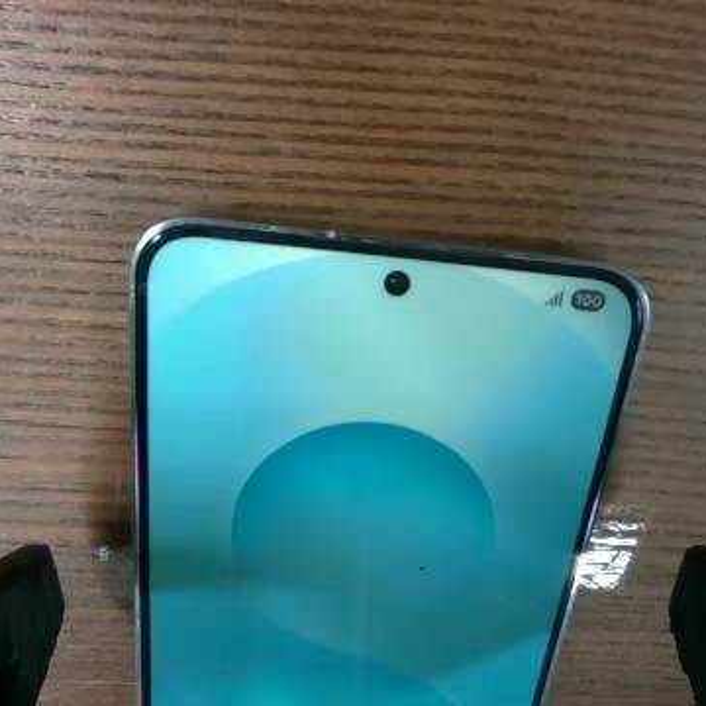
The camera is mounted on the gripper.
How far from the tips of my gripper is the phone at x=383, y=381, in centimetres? approx 3.0 cm
